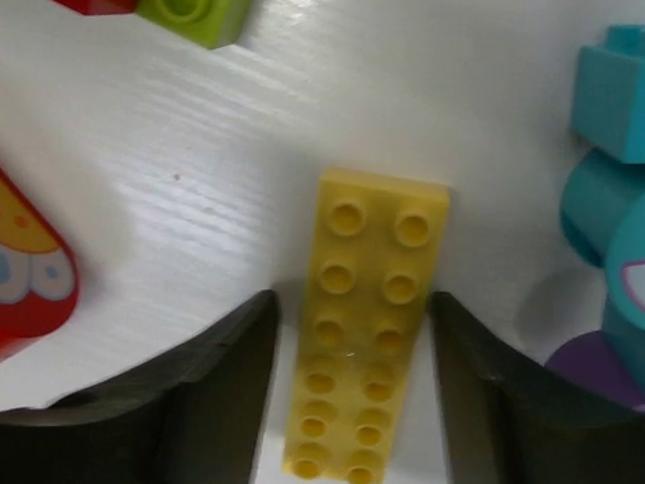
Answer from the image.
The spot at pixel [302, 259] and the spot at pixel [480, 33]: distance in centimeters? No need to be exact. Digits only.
7
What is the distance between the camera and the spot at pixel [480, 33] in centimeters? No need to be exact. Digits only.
12
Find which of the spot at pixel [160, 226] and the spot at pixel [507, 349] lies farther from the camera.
spot at pixel [160, 226]
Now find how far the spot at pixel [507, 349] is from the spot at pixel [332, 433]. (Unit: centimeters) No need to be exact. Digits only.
7
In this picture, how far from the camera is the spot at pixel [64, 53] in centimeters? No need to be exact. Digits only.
13
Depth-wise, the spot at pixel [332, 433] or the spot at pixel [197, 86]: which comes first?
spot at pixel [197, 86]
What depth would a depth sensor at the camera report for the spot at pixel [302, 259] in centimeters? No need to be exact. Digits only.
15
